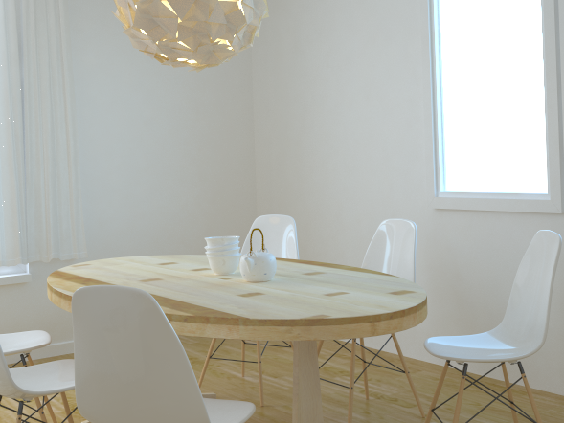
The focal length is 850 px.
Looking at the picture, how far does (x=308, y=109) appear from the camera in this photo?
226 inches

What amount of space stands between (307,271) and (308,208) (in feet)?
7.23

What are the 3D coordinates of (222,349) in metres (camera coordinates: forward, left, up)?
(5.52, 0.38, -0.88)

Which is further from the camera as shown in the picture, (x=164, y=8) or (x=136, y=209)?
(x=136, y=209)

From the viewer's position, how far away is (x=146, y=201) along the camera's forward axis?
588 centimetres

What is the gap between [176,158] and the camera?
5.99m

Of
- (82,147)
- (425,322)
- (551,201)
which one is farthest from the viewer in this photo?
(82,147)

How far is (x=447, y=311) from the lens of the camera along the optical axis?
4.78 m

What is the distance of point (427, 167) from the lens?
4.76 m

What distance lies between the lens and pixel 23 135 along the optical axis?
5.34 metres

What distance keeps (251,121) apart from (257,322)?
3834mm

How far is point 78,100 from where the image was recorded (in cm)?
558

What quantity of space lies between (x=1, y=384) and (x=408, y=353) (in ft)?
9.17

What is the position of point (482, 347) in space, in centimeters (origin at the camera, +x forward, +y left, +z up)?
(330, -78, -53)

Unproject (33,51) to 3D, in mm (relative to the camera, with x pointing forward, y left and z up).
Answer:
(5332, 1556, 1006)

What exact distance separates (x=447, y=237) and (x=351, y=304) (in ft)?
6.81

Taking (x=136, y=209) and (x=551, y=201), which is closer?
(x=551, y=201)

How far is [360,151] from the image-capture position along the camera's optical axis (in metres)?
5.32

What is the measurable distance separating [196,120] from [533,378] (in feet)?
9.80

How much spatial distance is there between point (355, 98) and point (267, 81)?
103 cm

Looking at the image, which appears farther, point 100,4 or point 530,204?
point 100,4

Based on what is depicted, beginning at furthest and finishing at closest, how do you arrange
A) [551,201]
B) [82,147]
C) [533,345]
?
[82,147] > [551,201] > [533,345]

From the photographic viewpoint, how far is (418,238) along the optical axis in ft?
16.2
